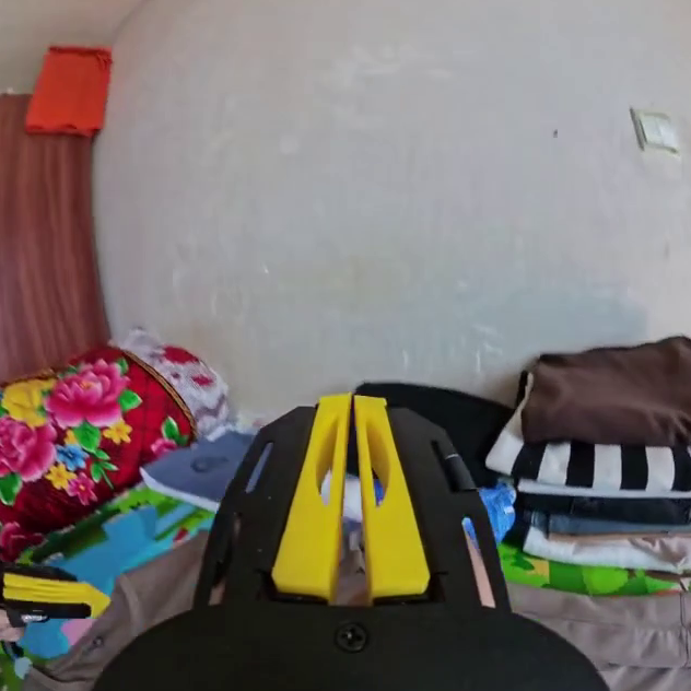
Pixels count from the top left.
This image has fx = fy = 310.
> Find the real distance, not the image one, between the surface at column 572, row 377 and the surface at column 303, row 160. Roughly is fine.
Roughly 91 centimeters
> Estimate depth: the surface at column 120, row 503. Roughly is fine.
Roughly 65 centimeters
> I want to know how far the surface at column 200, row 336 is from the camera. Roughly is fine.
Roughly 121 centimeters
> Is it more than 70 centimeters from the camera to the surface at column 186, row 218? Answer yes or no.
Yes
